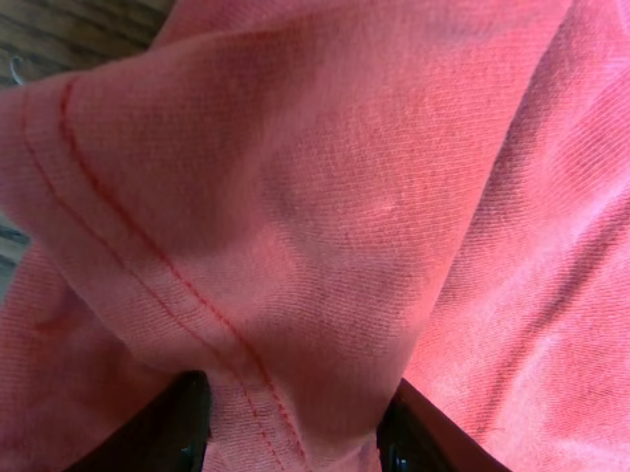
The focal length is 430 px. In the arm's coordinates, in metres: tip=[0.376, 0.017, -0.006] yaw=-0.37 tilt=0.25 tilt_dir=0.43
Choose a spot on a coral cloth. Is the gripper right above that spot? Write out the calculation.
Coral cloth: pixel (376, 191)
Spot straight below the gripper: (291, 392)
Offset right in the image ≈ 0.016 m
Offset up in the image ≈ 0.045 m
Image right, in the arm's axes = (cos(yaw), sin(yaw)) = (cos(-0.37), sin(-0.37)) = (0.932, -0.362)
Image up, in the arm's axes = (-sin(yaw), cos(yaw)) = (0.362, 0.932)
Move = offset right * image right + offset up * image up = 0.016 * (0.932, -0.362) + 0.045 * (0.362, 0.932) = (0.031, 0.036) m
New position = tip + move = (0.376, 0.017) + (0.031, 0.036) = (0.407, 0.053) m
Distance to move = sqrt(0.031^2 + 0.036^2) = 0.048 m
Lined up (within 0.02 m)? 0.048 >= 0.02, so no
